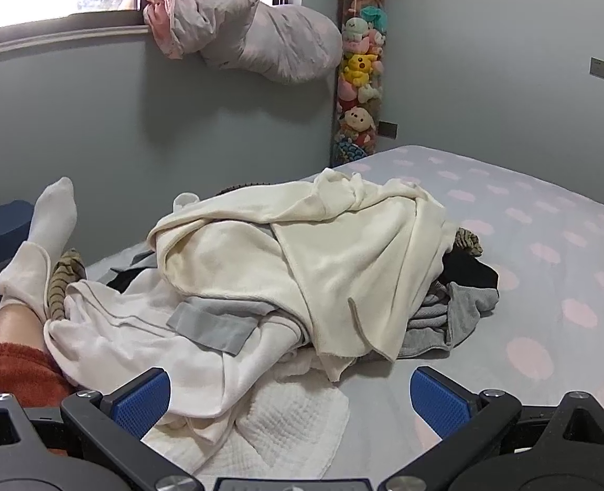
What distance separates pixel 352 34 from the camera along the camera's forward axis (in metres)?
2.038

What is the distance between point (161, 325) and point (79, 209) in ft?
3.569

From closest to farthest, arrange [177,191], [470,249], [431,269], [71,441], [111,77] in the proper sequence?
[71,441] < [431,269] < [470,249] < [111,77] < [177,191]

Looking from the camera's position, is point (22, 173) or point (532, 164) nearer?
point (22, 173)

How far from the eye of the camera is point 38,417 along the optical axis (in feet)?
0.248

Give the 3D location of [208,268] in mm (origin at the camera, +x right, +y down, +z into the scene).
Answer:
(-92, 22, 380)

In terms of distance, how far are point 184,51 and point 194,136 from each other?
0.438 m

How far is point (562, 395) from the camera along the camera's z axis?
0.341 meters

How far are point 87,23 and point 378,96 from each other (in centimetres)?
168.6

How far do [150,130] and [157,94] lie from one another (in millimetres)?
144

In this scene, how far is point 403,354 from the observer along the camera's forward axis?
0.404 m

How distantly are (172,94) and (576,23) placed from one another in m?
2.011

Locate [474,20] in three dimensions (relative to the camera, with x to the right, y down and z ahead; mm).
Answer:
(956, -1264, 1760)

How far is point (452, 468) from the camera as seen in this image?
0.061 m

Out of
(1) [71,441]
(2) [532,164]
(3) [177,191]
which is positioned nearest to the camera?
(1) [71,441]

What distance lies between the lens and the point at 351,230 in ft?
1.561

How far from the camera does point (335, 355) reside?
35.2 centimetres

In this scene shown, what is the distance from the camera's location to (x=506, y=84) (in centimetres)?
178.6

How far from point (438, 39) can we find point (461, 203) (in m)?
1.588

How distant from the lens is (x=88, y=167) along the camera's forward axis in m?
1.200

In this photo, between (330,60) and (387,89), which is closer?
(330,60)

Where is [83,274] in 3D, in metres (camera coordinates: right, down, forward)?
(-0.273, 0.032, 0.436)

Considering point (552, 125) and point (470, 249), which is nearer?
point (470, 249)
